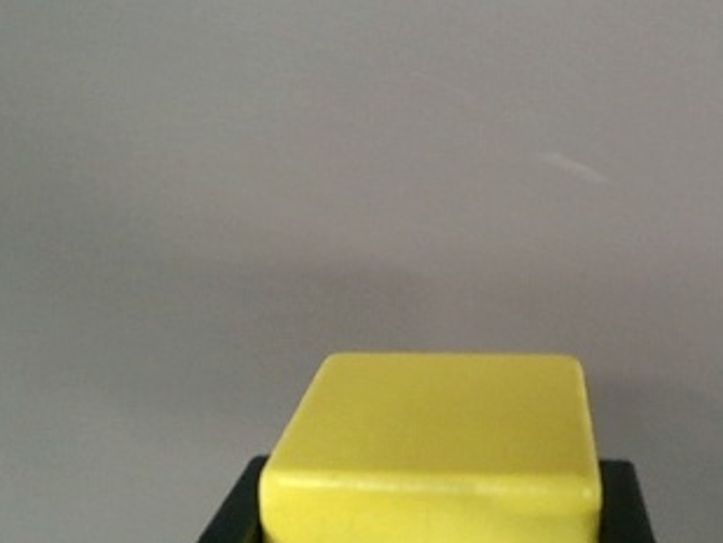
(1) What's the camera depth reading for the spot at pixel [434, 118], in centimeters? Tell me briefly.
Solution: The estimated depth of the spot at pixel [434, 118] from the camera is 23.7 cm.
(2) What distance is the yellow block at [431, 518] from the camera at, in centimeters? Tell me briefly.
Solution: The yellow block at [431, 518] has a depth from the camera of 13.4 cm.
(3) How much distance separates the camera from the spot at pixel [637, 324], in centimeters? Tell me briefly.
Solution: Along the camera's viewing axis, the spot at pixel [637, 324] is 23.9 cm out.
(4) What's the depth of the spot at pixel [62, 502] in this frame, in centimeters? Tell me briefly.
Solution: From the viewpoint of this photo, the spot at pixel [62, 502] is 28.9 cm away.
